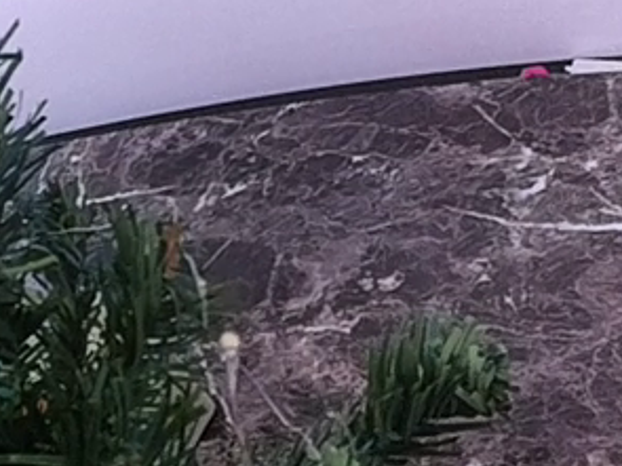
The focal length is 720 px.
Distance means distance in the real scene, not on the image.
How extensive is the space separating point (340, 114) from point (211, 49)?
0.135 metres

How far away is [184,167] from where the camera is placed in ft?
1.885

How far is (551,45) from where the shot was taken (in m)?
0.507

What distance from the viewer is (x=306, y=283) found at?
0.452 m

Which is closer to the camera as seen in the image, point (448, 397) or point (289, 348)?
point (448, 397)

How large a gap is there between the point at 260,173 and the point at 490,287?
0.205m

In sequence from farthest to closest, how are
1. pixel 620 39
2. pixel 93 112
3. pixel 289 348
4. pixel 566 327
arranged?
pixel 93 112 > pixel 620 39 > pixel 289 348 > pixel 566 327

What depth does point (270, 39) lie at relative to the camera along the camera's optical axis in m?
0.569

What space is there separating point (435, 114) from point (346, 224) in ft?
0.345

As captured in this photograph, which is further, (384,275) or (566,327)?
(384,275)

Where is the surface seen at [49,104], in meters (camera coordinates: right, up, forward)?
(-0.263, 0.136, 0.699)

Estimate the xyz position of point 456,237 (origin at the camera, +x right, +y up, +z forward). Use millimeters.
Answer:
(87, -2, 428)

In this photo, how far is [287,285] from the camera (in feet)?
1.495

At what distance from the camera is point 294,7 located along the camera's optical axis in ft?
1.768

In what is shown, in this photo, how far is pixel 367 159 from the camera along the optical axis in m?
0.498

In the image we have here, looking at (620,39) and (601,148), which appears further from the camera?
(620,39)

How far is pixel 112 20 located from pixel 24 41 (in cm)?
10.8

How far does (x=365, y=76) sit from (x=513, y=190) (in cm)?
19.3

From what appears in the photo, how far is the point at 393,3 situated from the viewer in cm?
51.5

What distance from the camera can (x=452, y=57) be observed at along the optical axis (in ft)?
1.773

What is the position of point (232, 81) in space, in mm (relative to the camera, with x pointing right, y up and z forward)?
(-65, 132, 619)

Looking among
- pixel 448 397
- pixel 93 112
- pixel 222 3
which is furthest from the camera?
pixel 93 112

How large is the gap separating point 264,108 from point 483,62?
17.8 centimetres
